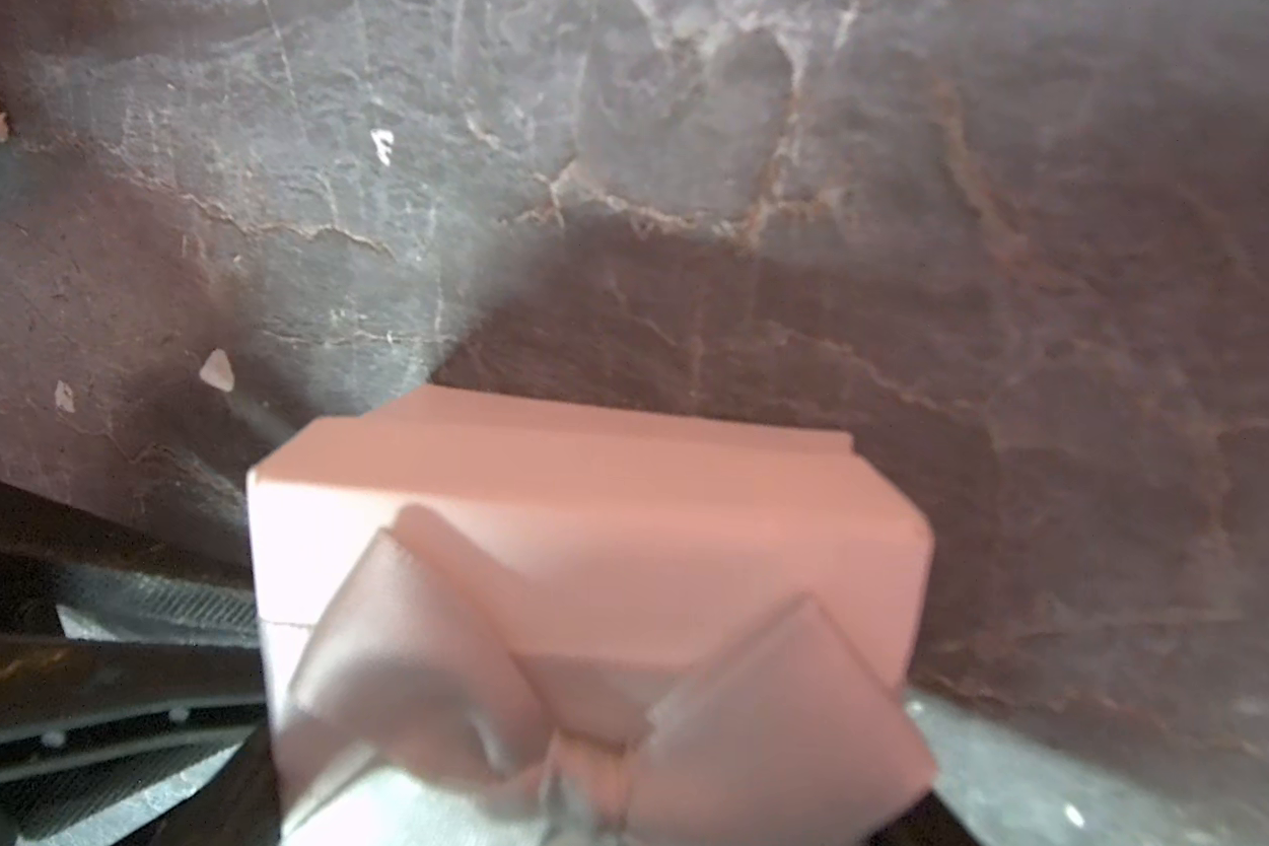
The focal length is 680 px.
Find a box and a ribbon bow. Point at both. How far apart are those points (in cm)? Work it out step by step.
Box: pixel (623, 533), depth: about 7.2 cm
Ribbon bow: pixel (778, 757), depth: about 6.8 cm
Gap in the image plane: about 2.5 cm
Depth gap = 7.2 - 6.8 = 0.4 cm
Total distance = sqrt(gap in the image plane^2 + depth gap^2) = sqrt(2.5^2 + 0.4^2) = 2.5 cm
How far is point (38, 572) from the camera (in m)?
0.12
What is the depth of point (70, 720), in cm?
9.2
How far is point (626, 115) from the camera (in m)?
0.10
